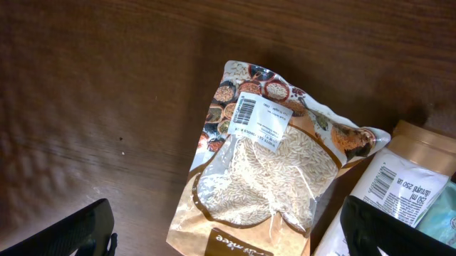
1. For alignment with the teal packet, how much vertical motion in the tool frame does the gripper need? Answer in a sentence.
Relative to where the jaws point in the wrist view, the teal packet is 3.7 inches down.
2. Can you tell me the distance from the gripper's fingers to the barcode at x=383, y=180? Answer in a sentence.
The gap from the gripper tips to the barcode at x=383, y=180 is around 6.1 inches.
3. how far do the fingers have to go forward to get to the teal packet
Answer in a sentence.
Depth-wise, along the approach, the teal packet lies in front of the fingers by 3.0 inches.
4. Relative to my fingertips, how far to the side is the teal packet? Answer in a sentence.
The sideways correction needed to align the end effector with the teal packet is 7.3 inches right.
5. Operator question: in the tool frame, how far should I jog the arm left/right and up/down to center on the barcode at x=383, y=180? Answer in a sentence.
The in-plane displacement from the gripper axis to the barcode at x=383, y=180 amounts to 4.9 inches right and 1.8 inches down.
